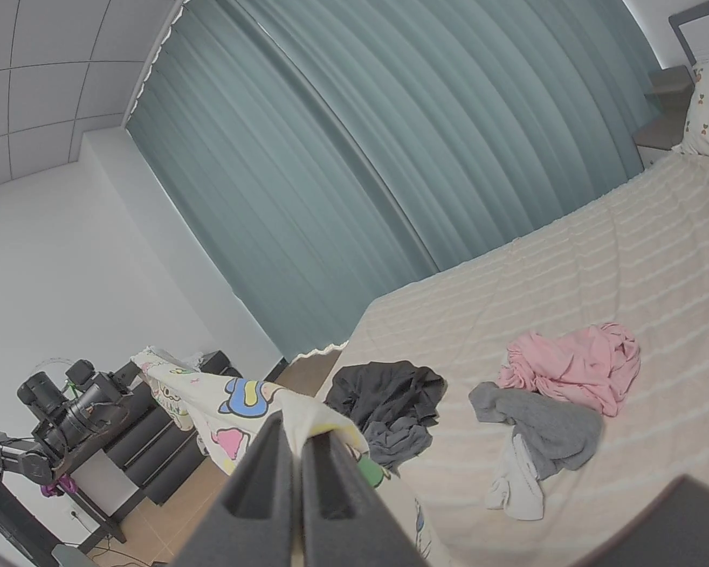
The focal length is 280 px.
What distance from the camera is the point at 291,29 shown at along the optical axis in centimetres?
121.9

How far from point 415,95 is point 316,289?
1443 mm

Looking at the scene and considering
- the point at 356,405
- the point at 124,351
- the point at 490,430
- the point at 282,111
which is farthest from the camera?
the point at 124,351

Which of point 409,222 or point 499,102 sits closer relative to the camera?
point 499,102

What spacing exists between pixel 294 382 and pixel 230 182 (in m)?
1.69

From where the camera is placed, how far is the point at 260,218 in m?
1.94

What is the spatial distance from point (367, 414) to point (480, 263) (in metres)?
0.84

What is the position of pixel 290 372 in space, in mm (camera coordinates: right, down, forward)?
(-565, 820, 2460)

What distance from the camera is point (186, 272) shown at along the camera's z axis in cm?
210.4

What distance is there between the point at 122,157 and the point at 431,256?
108.61 inches

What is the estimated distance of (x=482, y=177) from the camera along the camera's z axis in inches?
54.08

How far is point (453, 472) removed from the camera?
49.4cm

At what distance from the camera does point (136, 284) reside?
196.5 centimetres

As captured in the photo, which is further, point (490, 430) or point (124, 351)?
point (124, 351)

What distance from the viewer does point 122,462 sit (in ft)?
4.07

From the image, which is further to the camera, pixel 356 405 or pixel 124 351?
pixel 124 351

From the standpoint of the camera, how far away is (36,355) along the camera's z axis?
116.2 cm

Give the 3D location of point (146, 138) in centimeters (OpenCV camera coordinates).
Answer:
(-187.0, -136.6, 191.0)

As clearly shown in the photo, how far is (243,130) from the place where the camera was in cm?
163.3

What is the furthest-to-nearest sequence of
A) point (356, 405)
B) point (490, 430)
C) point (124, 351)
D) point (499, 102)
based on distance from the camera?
1. point (124, 351)
2. point (499, 102)
3. point (356, 405)
4. point (490, 430)

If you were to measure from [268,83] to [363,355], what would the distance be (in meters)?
1.64

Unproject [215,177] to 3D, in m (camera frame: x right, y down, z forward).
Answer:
(-1.056, -0.834, 1.887)

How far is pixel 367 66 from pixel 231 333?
2232mm
